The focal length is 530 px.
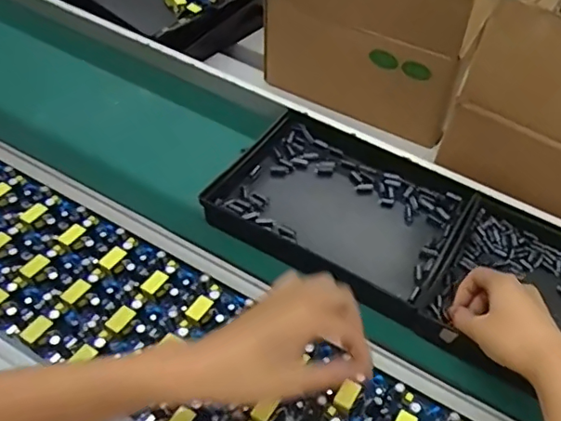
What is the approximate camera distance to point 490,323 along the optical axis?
385 millimetres

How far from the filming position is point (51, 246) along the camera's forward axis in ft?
1.694

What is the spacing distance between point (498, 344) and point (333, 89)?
0.561 m

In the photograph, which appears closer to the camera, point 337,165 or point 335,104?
point 337,165

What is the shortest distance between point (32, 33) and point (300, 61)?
1.206 feet

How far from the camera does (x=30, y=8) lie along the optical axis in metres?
0.751

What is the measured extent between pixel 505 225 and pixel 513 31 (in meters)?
0.190

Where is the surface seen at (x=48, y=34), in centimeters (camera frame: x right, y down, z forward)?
(-29.7, -23.0, 74.1)

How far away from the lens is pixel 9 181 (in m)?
0.569

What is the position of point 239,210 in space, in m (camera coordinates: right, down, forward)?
(-0.038, 0.000, 0.535)

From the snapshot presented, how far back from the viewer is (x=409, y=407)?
0.412m

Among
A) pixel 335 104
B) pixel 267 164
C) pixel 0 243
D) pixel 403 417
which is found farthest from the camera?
pixel 335 104

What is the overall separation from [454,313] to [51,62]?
64.5 centimetres

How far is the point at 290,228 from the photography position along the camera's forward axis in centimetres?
52.3

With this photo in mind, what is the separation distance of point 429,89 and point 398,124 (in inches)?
3.24

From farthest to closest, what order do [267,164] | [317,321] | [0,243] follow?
[267,164] → [0,243] → [317,321]

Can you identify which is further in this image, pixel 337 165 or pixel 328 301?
pixel 337 165

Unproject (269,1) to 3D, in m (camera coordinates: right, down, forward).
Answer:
(-0.011, -0.300, 0.774)

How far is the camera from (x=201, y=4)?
87.5 cm

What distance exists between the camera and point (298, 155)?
585mm

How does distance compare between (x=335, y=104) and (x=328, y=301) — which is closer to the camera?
(x=328, y=301)

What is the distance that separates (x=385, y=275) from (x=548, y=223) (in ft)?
0.590

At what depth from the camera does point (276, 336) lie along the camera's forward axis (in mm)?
344
